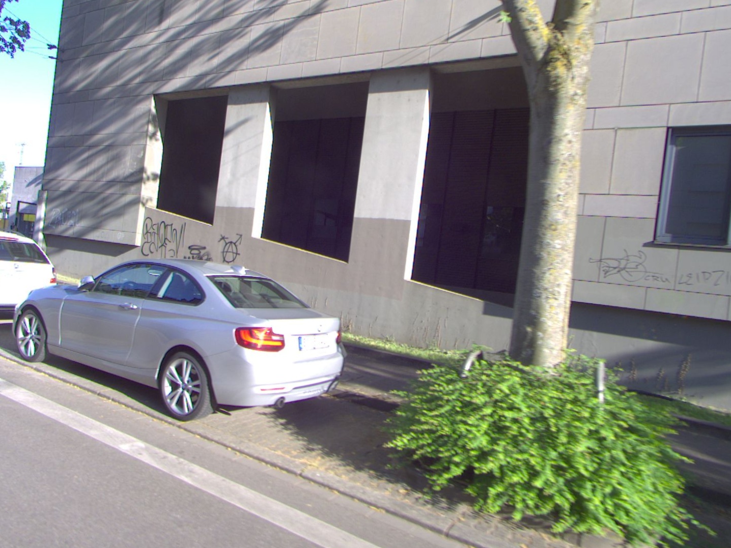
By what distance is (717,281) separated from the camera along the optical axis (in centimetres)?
716

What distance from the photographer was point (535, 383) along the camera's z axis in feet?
13.4

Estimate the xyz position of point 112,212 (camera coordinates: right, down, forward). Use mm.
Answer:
(-7016, -1646, 13629)

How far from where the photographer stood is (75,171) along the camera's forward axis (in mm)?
14655

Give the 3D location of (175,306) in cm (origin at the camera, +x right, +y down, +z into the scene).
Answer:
(-186, 30, 485)

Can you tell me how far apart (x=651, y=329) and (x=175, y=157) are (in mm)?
17156

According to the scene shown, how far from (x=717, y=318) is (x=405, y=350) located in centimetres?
458

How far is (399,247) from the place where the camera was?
964cm

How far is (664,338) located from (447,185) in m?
9.67

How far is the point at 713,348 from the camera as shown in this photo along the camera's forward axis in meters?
7.25

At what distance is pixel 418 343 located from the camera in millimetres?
9312

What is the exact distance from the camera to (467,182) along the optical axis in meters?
16.1

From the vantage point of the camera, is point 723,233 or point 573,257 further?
point 723,233

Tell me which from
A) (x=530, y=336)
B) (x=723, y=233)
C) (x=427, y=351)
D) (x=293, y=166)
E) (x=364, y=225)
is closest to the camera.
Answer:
(x=530, y=336)

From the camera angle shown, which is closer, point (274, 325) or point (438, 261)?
point (274, 325)

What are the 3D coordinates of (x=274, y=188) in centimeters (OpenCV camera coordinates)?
(-359, -324, 1966)

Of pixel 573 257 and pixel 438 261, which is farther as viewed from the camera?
pixel 438 261

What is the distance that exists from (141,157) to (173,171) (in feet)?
20.3

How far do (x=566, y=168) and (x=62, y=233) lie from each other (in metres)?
15.1

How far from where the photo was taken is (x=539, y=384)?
4.06 m

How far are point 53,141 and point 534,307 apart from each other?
16.2m

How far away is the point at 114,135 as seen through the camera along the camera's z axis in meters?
13.8

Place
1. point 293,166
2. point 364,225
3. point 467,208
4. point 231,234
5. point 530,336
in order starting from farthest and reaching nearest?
point 293,166 → point 467,208 → point 231,234 → point 364,225 → point 530,336
